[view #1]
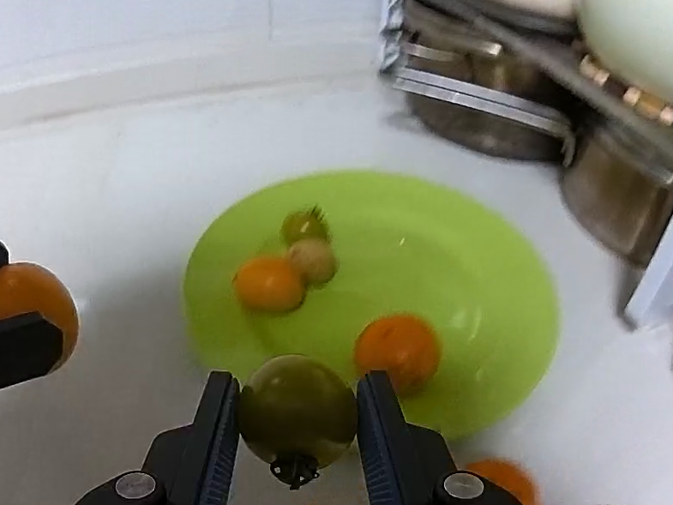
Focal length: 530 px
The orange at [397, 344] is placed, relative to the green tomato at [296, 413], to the right in this shot.
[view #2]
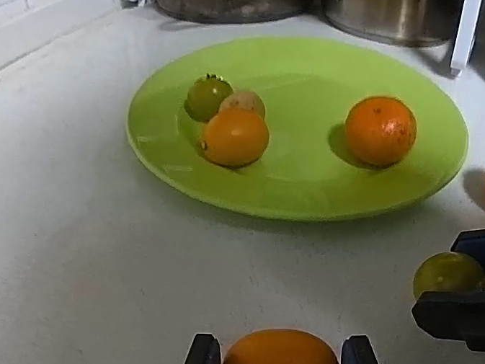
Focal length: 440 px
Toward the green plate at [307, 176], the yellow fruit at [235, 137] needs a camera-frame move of 1.5 inches right, 0.8 inches down and 0.5 inches forward.
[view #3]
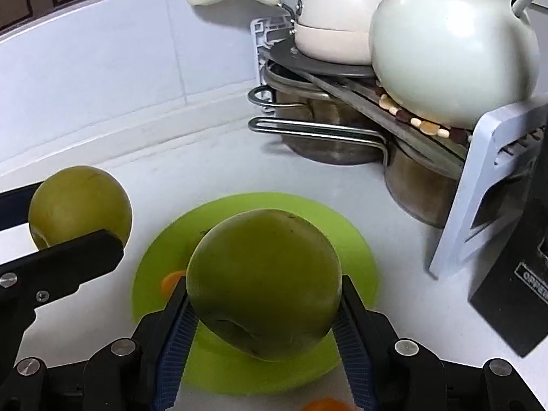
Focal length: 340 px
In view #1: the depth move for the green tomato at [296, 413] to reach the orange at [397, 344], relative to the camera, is farther
